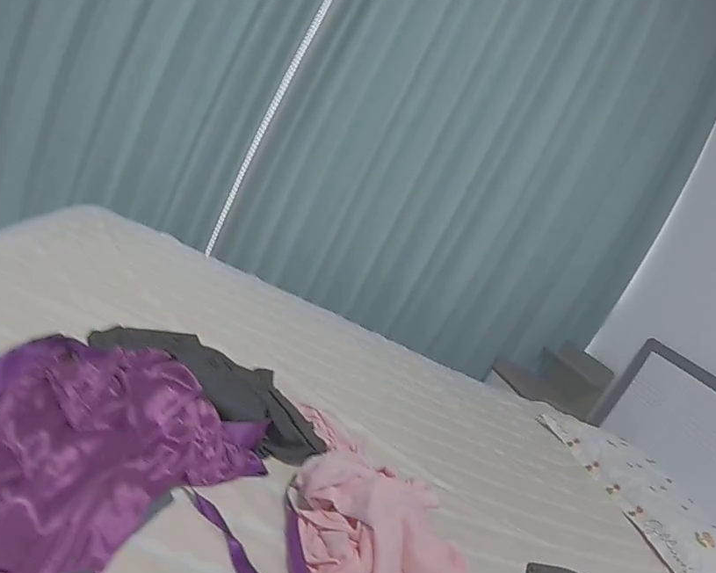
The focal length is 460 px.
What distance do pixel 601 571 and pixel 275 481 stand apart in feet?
2.105

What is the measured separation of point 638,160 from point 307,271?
1.449 m

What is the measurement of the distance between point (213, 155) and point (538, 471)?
1.368 metres

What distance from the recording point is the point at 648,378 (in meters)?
1.585

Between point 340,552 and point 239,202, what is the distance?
1.335 metres

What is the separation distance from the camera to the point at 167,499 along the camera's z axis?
1.286 feet

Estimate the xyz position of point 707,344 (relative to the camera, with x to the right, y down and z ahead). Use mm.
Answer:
(1268, 170, 1430)

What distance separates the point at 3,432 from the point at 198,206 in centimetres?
133.6

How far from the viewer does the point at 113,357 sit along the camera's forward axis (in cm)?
41.5

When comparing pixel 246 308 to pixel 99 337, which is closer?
pixel 99 337

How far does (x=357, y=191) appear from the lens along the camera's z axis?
1618 mm

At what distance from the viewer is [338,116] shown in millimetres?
1533

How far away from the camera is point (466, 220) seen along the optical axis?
5.664 feet

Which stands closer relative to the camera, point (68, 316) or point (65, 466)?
point (65, 466)

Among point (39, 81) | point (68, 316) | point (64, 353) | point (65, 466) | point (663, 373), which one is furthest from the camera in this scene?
point (663, 373)

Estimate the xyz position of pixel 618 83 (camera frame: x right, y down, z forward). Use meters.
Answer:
(1.039, -0.824, 1.656)

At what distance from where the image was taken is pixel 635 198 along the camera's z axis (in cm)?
181.2

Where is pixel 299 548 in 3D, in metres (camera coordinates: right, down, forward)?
(-0.056, 0.262, 0.406)

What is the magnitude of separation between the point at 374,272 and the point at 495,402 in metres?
0.650

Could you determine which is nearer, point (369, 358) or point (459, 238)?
point (369, 358)

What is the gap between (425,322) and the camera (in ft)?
5.974

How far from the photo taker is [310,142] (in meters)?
1.540

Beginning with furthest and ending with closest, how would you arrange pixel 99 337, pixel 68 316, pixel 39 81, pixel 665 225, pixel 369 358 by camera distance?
pixel 665 225, pixel 39 81, pixel 369 358, pixel 68 316, pixel 99 337
